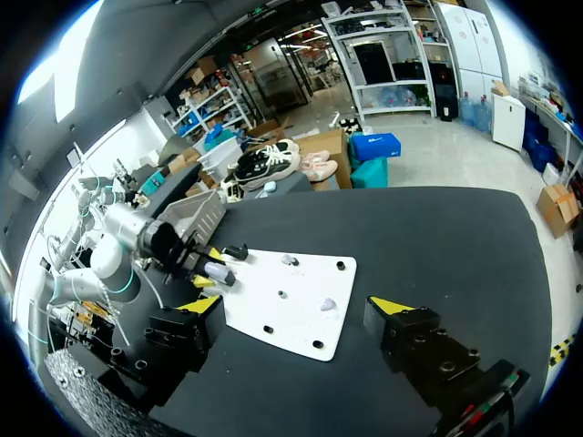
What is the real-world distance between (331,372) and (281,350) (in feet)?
0.27

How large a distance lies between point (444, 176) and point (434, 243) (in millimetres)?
1537

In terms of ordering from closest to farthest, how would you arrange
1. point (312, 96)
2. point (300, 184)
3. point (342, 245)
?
point (342, 245), point (300, 184), point (312, 96)

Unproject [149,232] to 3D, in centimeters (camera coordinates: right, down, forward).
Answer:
(-26.3, 0.7, 27.4)

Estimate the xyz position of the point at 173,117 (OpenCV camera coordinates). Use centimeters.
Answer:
(-330.2, -300.3, 378.7)

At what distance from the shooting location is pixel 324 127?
8.916ft

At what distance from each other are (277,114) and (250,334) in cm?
509.5

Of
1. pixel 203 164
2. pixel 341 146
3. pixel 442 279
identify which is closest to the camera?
pixel 442 279

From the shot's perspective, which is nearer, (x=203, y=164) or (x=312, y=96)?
(x=203, y=164)

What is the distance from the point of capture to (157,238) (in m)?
0.28

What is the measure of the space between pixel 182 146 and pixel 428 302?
14.484ft

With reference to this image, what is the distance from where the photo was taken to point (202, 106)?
316.4cm

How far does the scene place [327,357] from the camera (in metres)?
0.20

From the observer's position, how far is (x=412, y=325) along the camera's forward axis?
0.189 feet

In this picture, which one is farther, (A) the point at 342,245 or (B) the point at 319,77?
(B) the point at 319,77

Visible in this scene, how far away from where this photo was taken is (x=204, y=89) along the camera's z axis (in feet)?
9.07

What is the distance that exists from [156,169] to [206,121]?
162.1 cm

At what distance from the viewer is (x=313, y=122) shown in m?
3.11

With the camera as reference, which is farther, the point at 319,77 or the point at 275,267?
the point at 319,77

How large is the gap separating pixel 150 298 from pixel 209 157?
150.5 cm

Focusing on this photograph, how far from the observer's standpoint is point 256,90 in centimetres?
293.0

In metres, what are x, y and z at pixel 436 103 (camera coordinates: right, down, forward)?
(2.021, -1.798, 1.741)

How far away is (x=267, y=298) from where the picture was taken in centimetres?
29.9
